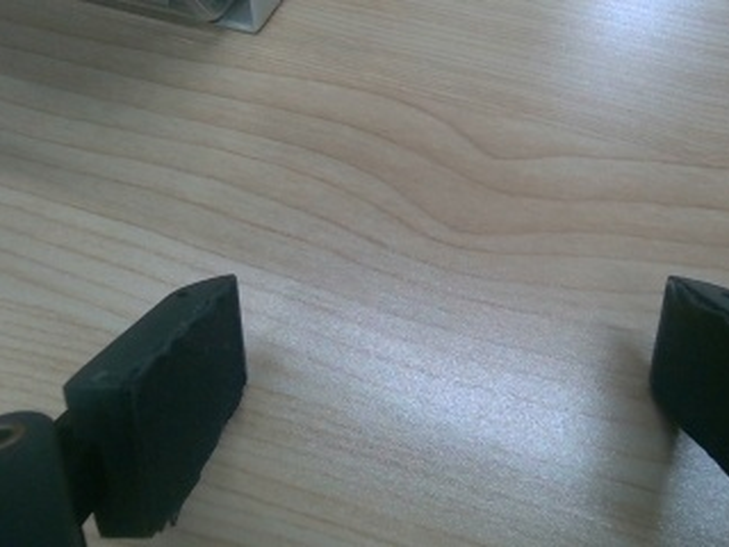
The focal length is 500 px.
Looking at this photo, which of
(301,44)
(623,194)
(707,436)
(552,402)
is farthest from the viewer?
(301,44)

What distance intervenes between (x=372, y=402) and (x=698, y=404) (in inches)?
2.33

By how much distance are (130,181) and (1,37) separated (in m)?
0.078

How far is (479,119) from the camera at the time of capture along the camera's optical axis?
13.4 cm

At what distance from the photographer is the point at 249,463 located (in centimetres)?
10.0

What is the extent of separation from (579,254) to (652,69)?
0.231ft

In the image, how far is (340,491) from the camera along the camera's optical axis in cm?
9.6

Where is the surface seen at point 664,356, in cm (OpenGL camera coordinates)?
(5.3, -1.5, -8.4)

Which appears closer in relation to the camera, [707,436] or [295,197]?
[707,436]

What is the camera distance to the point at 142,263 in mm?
121

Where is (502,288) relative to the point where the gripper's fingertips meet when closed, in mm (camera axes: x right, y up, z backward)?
(14, 3, 0)

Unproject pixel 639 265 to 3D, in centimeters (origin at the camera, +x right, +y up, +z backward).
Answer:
(6.5, 0.2, -11.2)

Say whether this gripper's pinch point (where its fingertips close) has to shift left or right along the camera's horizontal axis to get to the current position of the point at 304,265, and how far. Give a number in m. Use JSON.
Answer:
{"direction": "left", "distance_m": 0.032}

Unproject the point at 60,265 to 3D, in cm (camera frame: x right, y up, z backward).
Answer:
(-7.1, 0.2, -12.2)

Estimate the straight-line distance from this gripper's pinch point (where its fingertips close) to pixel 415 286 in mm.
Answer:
7

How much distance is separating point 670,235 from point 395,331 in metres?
0.072

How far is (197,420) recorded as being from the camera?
0.073 m

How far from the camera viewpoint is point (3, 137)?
0.142 m

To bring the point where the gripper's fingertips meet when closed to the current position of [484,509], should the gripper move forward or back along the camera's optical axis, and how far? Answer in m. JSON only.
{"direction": "back", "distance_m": 0.019}

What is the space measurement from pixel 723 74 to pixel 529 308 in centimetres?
10.0

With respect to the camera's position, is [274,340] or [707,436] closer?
[707,436]

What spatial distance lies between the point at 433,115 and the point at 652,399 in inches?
3.52

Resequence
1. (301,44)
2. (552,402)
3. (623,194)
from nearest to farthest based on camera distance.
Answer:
(552,402) < (623,194) < (301,44)

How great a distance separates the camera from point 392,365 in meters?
0.106

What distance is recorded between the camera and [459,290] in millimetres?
112

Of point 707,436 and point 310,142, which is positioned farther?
point 310,142

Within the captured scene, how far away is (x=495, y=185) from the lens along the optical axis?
12.4cm
